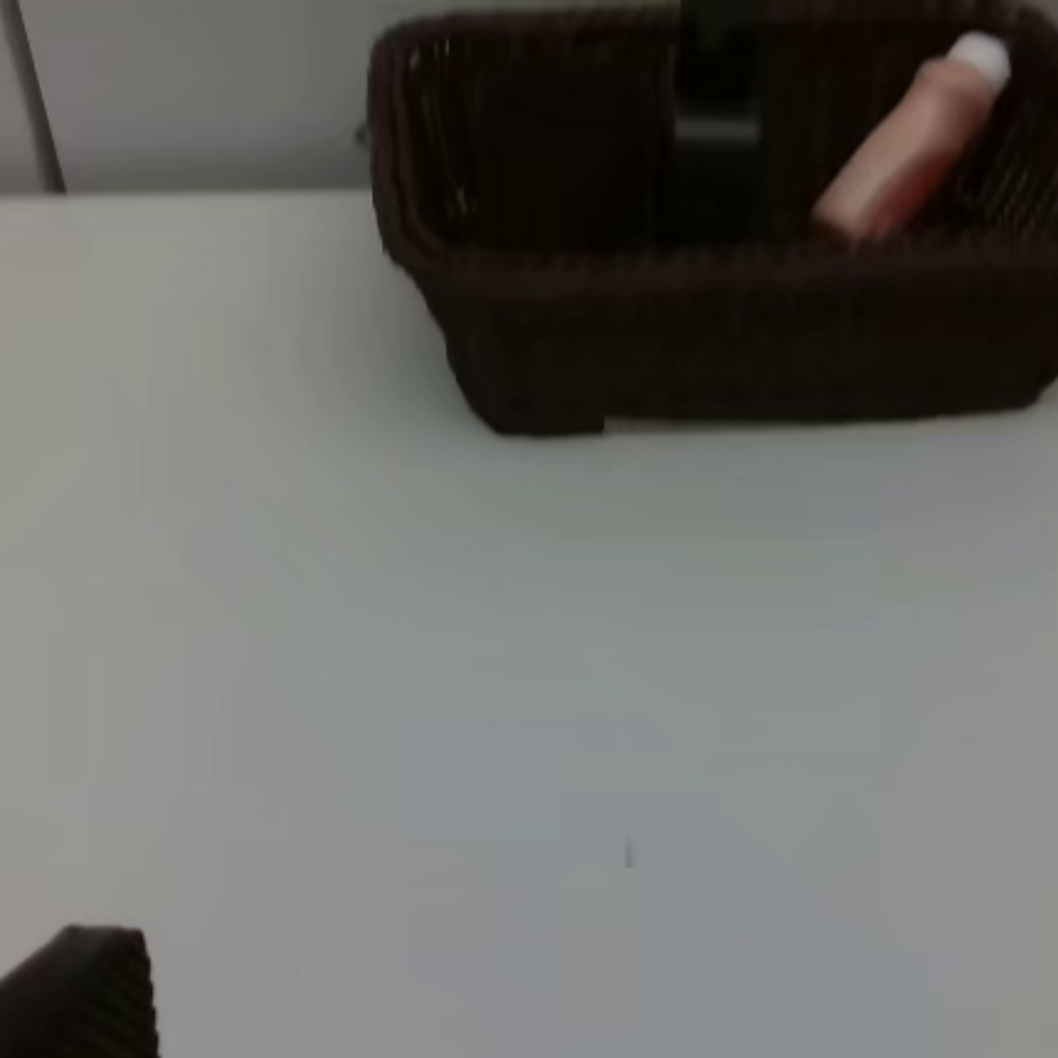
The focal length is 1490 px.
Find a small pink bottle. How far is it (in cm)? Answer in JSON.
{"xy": [893, 173], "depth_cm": 61.1}
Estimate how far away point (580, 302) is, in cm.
51.6
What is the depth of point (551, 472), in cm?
57.9
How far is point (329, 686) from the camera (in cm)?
50.4
